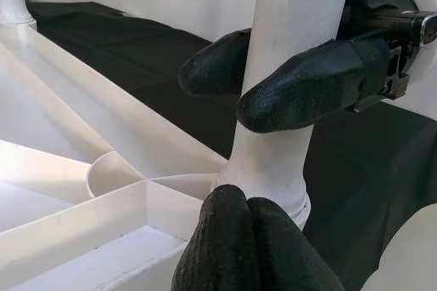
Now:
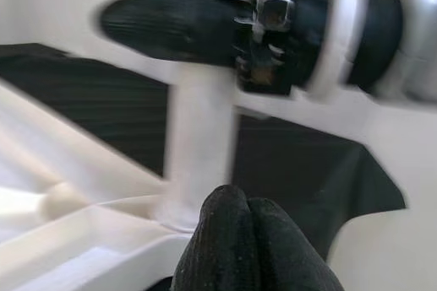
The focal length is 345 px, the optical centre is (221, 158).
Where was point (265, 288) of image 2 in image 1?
on the gripper
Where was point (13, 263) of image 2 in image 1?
[61, 236]
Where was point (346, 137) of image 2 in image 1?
[421, 113]
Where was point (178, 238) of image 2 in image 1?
hidden
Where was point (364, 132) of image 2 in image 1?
out of view
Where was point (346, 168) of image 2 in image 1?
[421, 149]
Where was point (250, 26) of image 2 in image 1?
moved
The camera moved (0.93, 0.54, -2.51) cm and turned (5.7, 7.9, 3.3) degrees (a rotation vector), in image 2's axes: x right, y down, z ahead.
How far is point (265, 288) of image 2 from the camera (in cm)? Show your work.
In image 1: it moves with the camera, so can't triangulate
Depth by eye ≈ 6.2 cm
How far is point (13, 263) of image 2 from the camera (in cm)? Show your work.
In image 1: (61, 236)
Lens distortion: small
With the camera's turn undone = (61, 236) rotated by (-5.7, -7.9, -3.3) degrees = (-1, 293)
Shift in y = 293 − 263 = 30 px
Pixels from centre = 293 − 158 = 135 px
Depth = (focal length × move down − pixels from centre × move ahead) / shift = (345 × 0.54 − 135 × (-2.51)) / 30 = (186.3 − (-338.85)) / 30 = 525.15 / 30 = 17.5 cm
